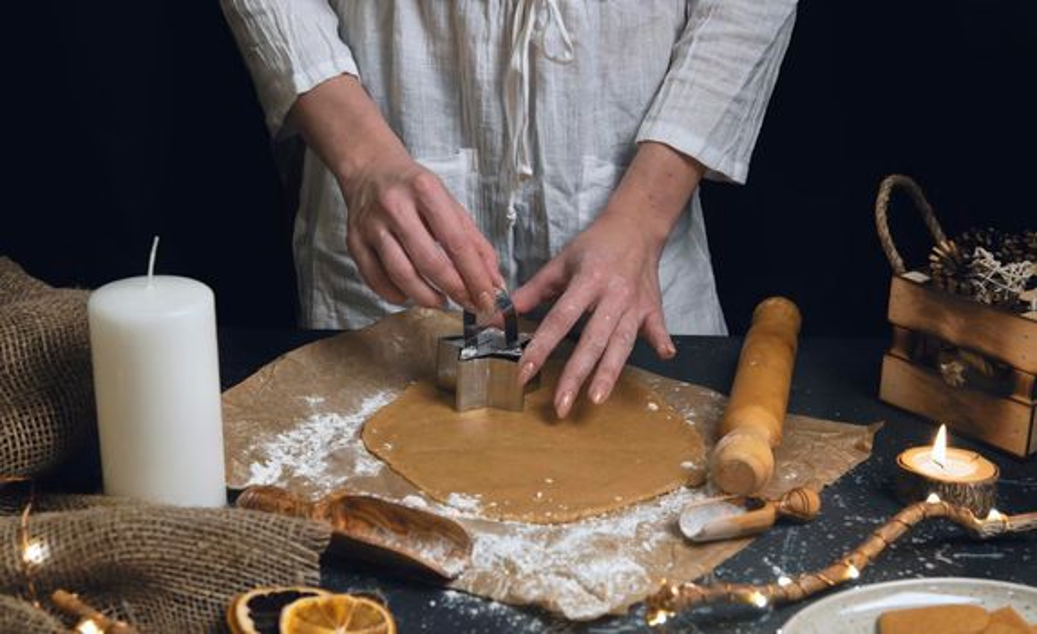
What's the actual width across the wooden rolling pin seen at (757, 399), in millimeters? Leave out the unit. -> 40
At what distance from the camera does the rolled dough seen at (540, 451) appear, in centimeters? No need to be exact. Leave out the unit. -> 153
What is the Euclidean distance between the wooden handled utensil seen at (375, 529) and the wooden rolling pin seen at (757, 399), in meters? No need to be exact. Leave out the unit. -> 0.32
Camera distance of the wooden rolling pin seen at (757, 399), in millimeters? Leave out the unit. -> 1528
